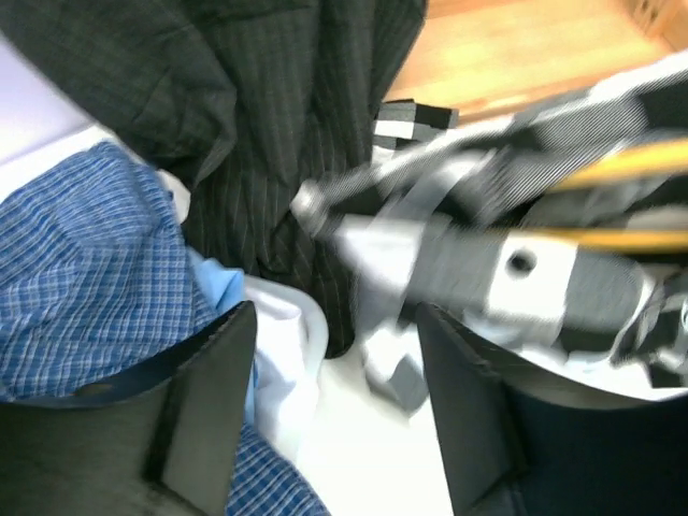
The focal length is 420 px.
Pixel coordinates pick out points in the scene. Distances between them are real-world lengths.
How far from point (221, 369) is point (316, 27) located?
0.291 m

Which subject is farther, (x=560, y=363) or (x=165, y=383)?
(x=560, y=363)

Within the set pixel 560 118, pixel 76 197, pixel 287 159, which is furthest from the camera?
pixel 287 159

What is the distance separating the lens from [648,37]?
1.726ft

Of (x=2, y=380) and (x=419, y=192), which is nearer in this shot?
(x=419, y=192)

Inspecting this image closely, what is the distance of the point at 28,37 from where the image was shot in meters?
0.252

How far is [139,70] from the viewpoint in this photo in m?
0.287

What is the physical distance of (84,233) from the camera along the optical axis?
22.7 centimetres

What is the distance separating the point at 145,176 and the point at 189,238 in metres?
0.086

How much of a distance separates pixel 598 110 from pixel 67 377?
0.278 meters

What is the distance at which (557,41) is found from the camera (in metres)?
0.539

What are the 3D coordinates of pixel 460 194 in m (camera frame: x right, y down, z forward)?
(0.044, -0.026, 0.159)

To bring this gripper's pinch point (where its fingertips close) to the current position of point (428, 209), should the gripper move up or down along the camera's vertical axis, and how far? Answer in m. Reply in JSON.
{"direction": "up", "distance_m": 0.041}

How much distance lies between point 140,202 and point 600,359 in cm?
25.6

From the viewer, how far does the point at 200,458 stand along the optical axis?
0.094 m

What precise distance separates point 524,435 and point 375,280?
0.124m

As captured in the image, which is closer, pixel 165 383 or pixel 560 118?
pixel 165 383

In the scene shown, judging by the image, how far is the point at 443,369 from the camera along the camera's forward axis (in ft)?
0.401

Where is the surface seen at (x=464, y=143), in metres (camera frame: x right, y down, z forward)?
(0.048, -0.047, 0.167)

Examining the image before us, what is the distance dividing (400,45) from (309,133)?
134mm

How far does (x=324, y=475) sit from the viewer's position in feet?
1.157

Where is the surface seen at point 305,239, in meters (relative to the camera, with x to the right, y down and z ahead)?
(-0.035, -0.020, 0.371)

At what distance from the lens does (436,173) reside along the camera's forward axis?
0.161 meters

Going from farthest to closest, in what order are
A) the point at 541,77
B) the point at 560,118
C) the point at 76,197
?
1. the point at 541,77
2. the point at 76,197
3. the point at 560,118

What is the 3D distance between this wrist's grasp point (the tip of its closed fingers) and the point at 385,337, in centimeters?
8.1

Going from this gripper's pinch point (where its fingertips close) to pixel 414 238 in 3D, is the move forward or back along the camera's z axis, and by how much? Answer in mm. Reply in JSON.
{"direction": "forward", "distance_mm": 29}

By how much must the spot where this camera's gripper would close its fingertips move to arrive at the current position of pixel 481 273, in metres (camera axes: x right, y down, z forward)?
(0.060, -0.014, 0.029)
